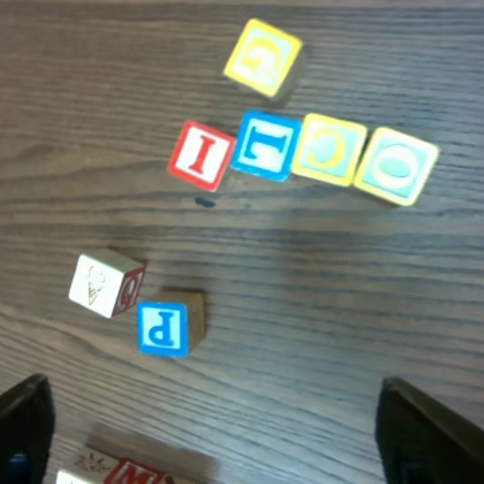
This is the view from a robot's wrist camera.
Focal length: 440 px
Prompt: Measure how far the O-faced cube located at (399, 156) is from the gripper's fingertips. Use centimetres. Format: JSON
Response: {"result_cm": 15.3}

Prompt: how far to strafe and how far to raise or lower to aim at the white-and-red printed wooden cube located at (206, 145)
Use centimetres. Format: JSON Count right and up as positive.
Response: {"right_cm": -0.4, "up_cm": 2.2}

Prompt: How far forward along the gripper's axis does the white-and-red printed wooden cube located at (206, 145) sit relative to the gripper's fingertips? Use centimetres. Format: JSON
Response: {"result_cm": 15.3}

